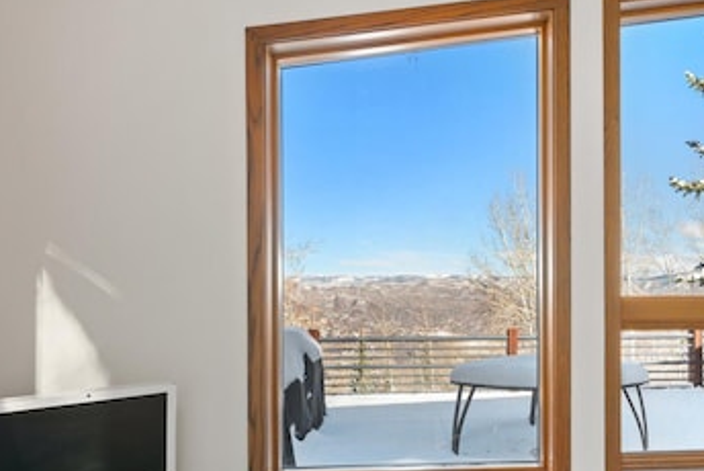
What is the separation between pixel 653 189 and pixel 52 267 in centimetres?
195

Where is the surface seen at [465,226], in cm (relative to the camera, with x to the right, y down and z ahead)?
(39, -3, 201)

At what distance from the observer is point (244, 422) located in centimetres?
194

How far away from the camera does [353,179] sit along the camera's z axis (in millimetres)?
2104

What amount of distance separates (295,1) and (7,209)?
1102 millimetres

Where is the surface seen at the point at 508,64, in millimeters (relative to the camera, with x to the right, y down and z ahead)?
(540, -573, 2048)

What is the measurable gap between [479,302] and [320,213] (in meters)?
0.62

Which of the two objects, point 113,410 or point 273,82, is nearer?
point 113,410

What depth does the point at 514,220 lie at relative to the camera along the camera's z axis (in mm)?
1981

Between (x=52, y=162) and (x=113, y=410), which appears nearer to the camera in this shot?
(x=113, y=410)

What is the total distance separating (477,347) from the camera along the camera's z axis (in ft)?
6.51

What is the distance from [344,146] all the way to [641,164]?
1009mm

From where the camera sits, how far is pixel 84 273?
206 centimetres

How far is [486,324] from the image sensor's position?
1.98 metres

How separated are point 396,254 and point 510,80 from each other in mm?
703

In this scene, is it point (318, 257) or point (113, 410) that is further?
point (318, 257)

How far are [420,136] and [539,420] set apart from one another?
3.42ft

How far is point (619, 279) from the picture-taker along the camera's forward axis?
1.81 metres

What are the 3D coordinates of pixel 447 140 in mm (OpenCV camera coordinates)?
(333, -317, 2056)

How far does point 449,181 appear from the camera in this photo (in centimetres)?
204

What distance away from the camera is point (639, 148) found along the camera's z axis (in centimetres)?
194
